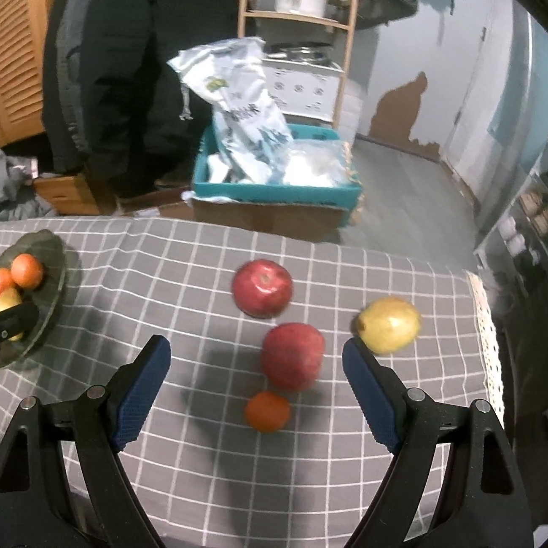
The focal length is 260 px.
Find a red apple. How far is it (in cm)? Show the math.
Location: (261, 286)
Opposite edges: (234, 275), (288, 302)
Span in the image = √((288 − 234)² + (302 − 275)²) = 60 px
Real span ≈ 6.8 cm
Distance from the camera = focal length × real span ÷ span in the image = 260 × 6.8 ÷ 60 = 29.5 cm
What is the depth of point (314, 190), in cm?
49.2
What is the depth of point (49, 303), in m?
0.309
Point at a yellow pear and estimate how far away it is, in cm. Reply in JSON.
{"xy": [389, 324], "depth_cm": 26.3}
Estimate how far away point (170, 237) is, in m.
0.365
